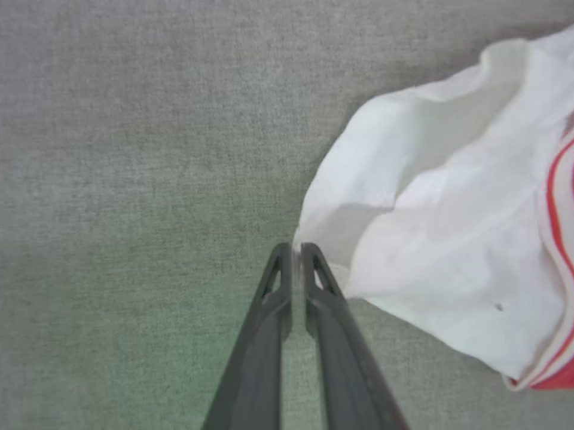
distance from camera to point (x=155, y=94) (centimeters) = 12.3
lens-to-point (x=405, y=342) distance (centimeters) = 12.6
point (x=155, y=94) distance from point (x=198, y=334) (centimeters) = 10.0
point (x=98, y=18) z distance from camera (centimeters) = 12.7
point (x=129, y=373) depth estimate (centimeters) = 11.9
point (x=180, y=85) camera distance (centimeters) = 12.3
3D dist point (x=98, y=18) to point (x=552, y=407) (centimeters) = 28.1
